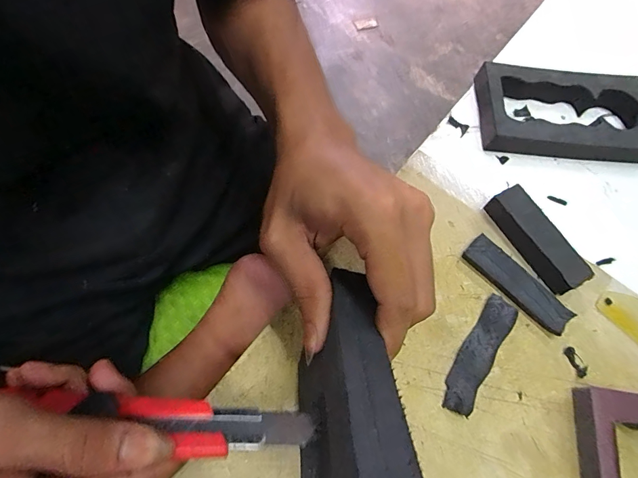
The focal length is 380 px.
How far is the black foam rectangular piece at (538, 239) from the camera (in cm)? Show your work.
Edge pixels: (497, 194), (577, 287)
Physical size ≈ 9.1 cm
Size in pixels = √((577 - 497)² + (287 - 194)²) = 123 px
Distance from the camera = focal length × physical size / size in pixels = 380 × 9.1 / 123 = 28.1 cm
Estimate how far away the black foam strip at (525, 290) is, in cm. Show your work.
Edge pixels: (469, 244), (565, 327)
Physical size ≈ 9.0 cm
Size in pixels = √((565 - 469)² + (327 - 244)²) = 127 px
Distance from the camera = focal length × physical size / size in pixels = 380 × 9.0 / 127 = 26.9 cm
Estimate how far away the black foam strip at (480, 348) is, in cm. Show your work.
Edge pixels: (505, 300), (450, 410)
Physical size ≈ 8.2 cm
Size in pixels = √((505 - 450)² + (410 - 300)²) = 123 px
Distance from the camera = focal length × physical size / size in pixels = 380 × 8.2 / 123 = 25.3 cm
